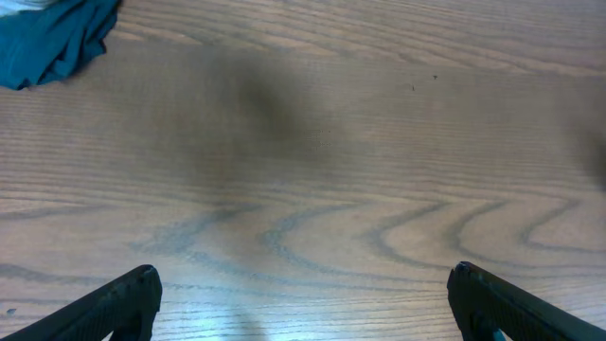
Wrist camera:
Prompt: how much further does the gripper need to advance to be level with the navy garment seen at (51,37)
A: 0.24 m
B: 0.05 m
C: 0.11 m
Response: A

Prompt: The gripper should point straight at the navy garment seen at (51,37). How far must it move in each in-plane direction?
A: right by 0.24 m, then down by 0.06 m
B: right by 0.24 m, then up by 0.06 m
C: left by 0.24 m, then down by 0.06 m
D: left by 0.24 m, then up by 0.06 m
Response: D

